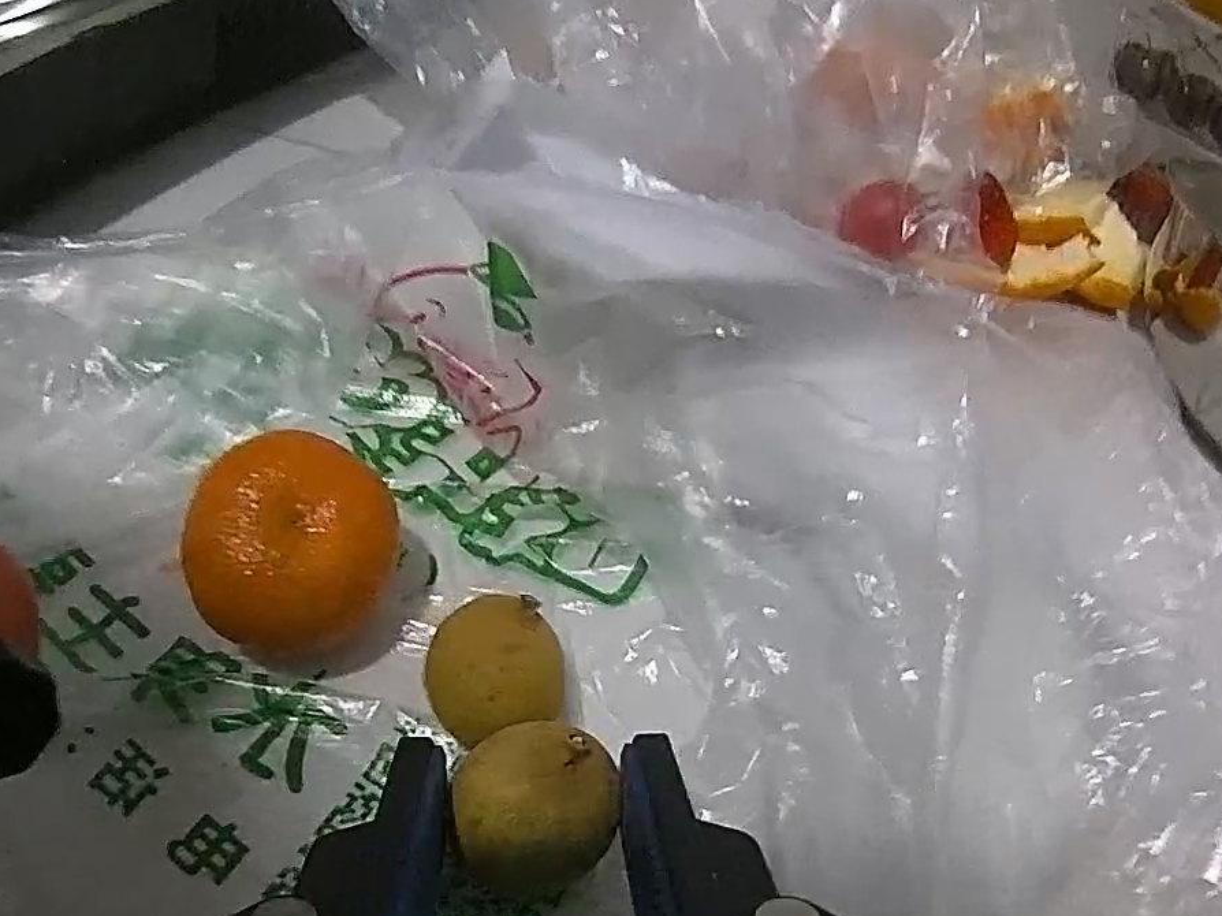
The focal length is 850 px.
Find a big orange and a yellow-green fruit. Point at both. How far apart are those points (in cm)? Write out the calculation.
Big orange: pixel (287, 548), depth ≈ 13.5 cm
Yellow-green fruit: pixel (539, 789), depth ≈ 10.9 cm
Difference across the image ≈ 5.2 cm
Depth difference = 13.5 - 10.9 = 2.6 cm
Total distance = √(difference across the image² + depth difference²) = √(5.2² + 2.6²) = 5.8 cm
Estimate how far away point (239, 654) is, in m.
0.155
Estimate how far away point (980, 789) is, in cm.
9.7
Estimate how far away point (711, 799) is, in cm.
13.3
